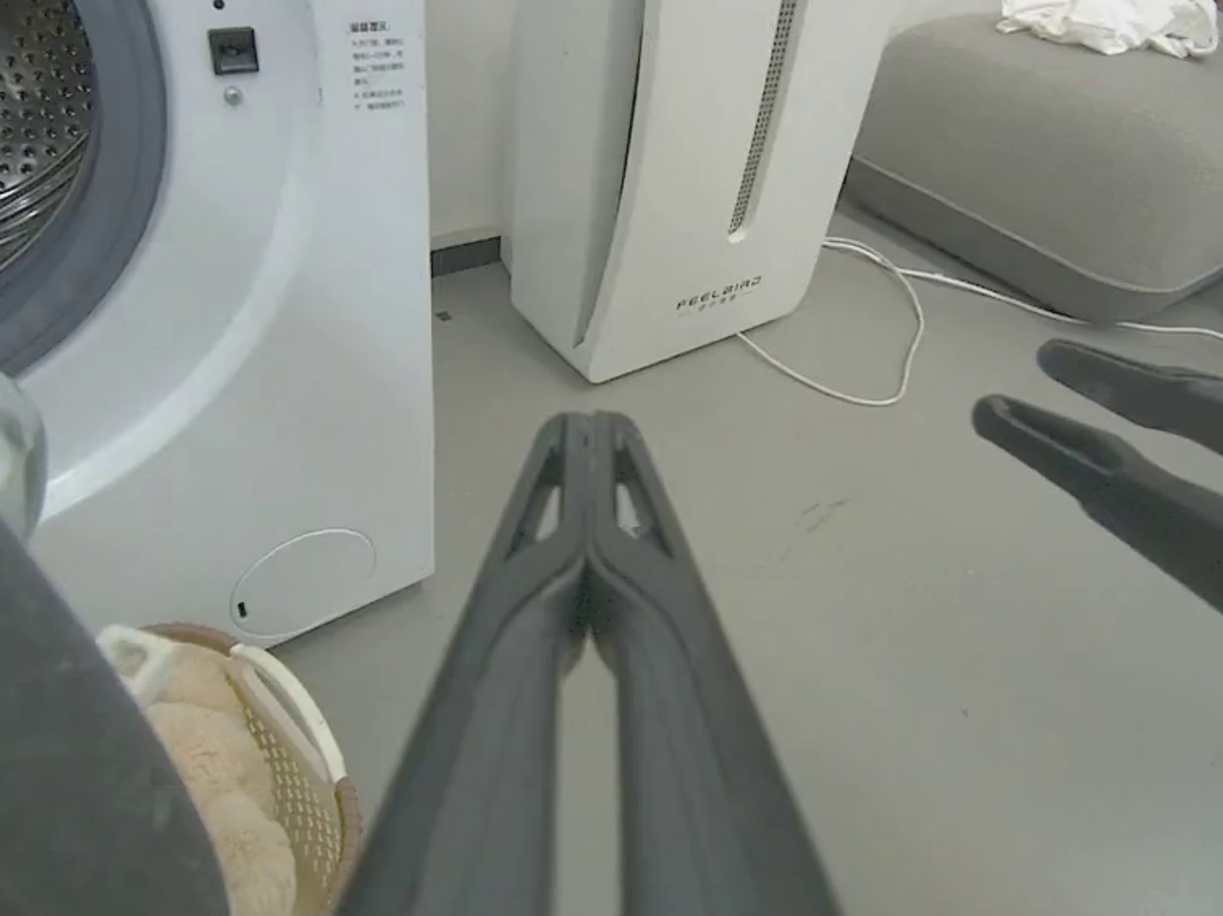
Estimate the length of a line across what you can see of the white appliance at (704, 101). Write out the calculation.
Physical size ≈ 40.2 cm
Edge pixels: (517, 91), (862, 110)
Apparent size = √((862 − 517)² + (110 − 91)²) = 346 px
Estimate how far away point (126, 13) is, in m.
0.361
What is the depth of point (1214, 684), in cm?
72.1
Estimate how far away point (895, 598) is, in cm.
77.3
